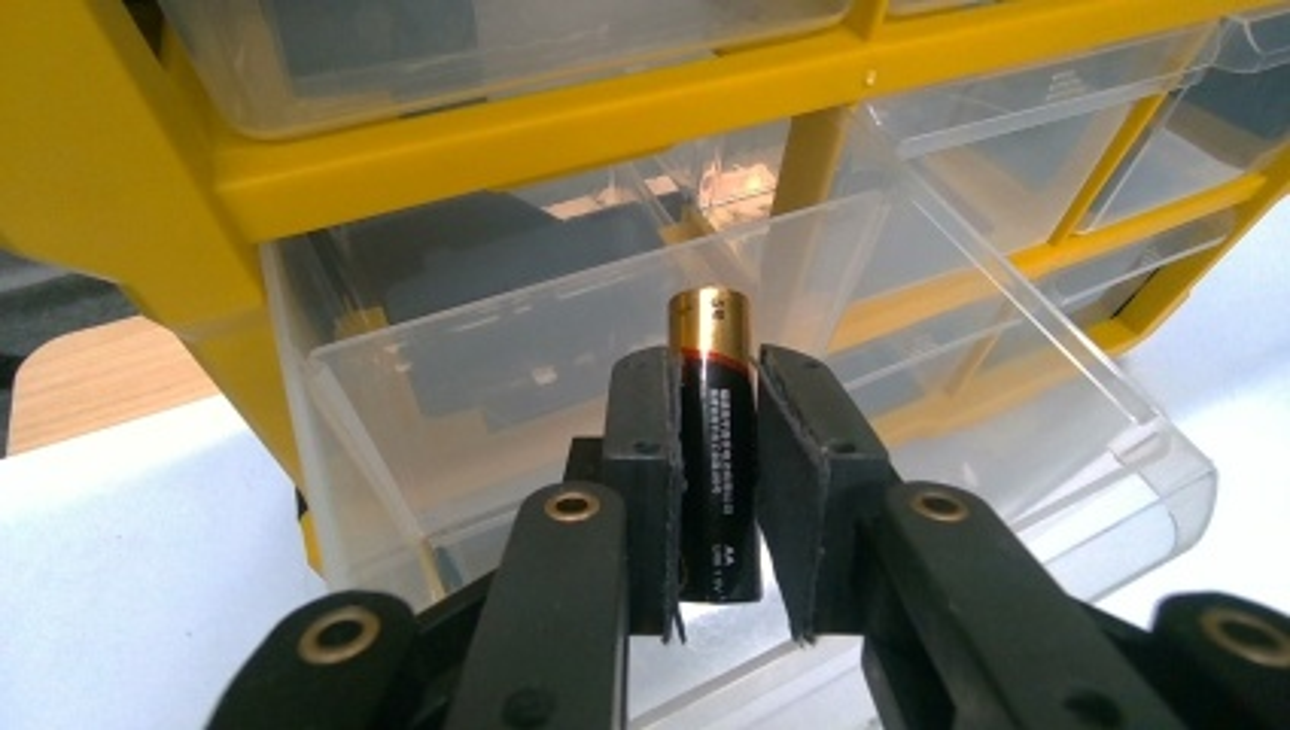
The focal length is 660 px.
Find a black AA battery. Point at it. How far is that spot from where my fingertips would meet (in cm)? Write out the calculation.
Where the fingertips would meet: pixel (701, 409), depth: about 11.4 cm
Black AA battery: pixel (704, 311), depth: about 10.6 cm
Ahead = object depth - fingertip depth = 10.6 - 11.4 = -0.8 cm
Right of the fingertips: about 0.0 cm
Down from the fingertips: about -1.6 cm
Straight-line distance = sqrt(ahead^2 + right^2 + down^2) = sqrt((-0.8)^2 + 0.0^2 + (-1.6)^2) = 1.8 cm
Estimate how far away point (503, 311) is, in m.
0.12
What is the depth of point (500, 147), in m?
0.11
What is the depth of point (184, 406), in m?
0.32
